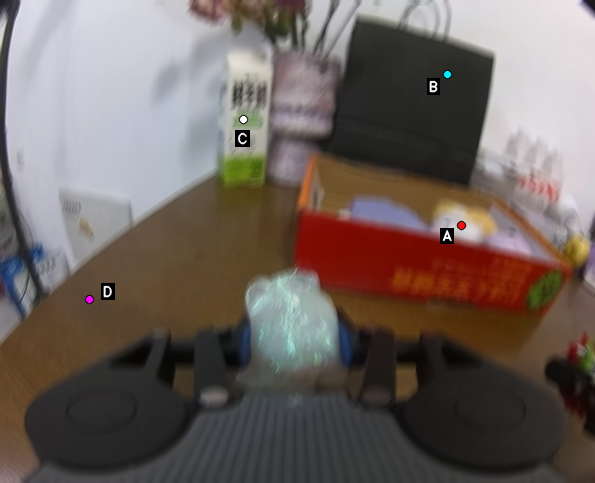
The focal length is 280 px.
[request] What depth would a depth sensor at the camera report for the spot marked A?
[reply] Depth: 0.277 m.
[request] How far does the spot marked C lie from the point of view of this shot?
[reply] 0.409 m.
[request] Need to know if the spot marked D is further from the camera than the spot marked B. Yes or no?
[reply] no
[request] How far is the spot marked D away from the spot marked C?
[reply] My estimate is 0.348 m.
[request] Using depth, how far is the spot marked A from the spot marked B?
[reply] Around 0.280 m.
